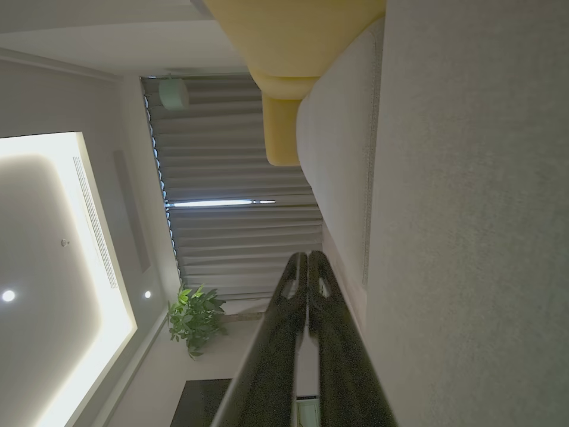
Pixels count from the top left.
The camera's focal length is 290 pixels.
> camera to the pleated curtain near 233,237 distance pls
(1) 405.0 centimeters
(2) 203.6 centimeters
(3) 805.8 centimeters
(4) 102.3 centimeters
1
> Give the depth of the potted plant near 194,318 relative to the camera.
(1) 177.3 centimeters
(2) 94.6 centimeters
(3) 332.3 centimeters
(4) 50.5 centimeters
3
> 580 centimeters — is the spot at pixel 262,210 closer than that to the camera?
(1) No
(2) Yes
2
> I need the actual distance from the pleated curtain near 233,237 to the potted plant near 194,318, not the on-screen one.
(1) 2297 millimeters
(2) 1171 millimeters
2
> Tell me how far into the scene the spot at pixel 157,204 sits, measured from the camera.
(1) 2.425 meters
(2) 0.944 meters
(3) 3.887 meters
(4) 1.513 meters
3
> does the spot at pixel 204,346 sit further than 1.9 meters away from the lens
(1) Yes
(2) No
1
